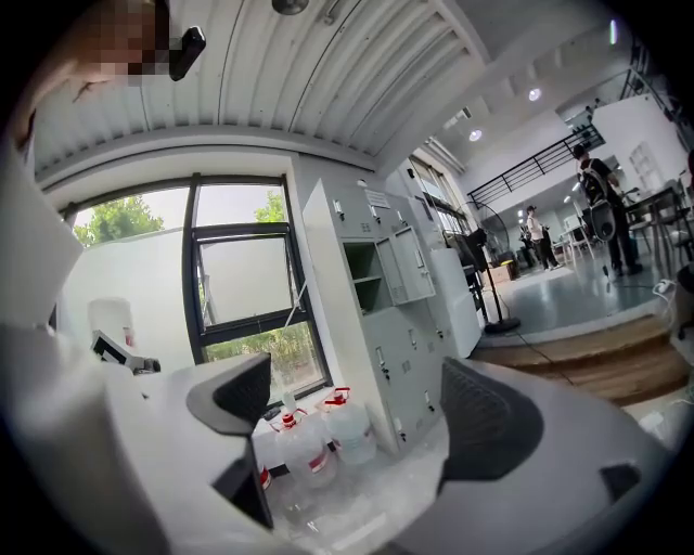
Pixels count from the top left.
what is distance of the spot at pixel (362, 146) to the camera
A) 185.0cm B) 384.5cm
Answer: A
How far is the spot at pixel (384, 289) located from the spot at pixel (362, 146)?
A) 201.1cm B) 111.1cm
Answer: A
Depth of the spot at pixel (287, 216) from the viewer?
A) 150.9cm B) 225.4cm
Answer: A
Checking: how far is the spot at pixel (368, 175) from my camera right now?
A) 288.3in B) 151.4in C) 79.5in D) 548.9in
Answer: C
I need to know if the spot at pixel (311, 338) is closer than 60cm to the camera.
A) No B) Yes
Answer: A
